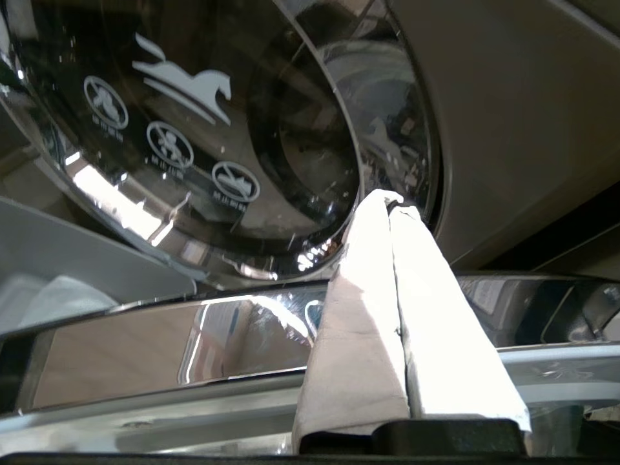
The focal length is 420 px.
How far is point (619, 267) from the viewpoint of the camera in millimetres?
313

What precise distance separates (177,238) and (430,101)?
424 mm

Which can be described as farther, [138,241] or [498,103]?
[138,241]

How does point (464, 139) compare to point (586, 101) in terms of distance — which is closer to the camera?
point (586, 101)

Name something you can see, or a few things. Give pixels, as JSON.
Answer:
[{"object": "open door", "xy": [161, 348]}]

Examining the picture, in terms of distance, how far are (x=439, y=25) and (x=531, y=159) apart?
120 millimetres

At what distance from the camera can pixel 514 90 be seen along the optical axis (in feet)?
0.81

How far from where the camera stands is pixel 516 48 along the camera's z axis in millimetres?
228

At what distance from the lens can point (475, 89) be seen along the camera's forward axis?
25.6 cm

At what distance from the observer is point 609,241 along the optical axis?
1.035 feet

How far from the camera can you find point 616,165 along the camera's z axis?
0.27 metres

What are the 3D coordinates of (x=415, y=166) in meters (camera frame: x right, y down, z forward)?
(0.083, -0.052, 0.331)

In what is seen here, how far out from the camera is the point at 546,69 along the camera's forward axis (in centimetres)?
23.2

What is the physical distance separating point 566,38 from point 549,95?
0.04m

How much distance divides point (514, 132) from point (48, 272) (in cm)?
72.9

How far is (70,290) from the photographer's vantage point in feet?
2.37

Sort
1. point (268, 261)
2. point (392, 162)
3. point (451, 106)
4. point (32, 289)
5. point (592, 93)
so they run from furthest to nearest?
point (32, 289), point (268, 261), point (392, 162), point (451, 106), point (592, 93)

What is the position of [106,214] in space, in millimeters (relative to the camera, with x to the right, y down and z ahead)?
(-256, -23, 561)
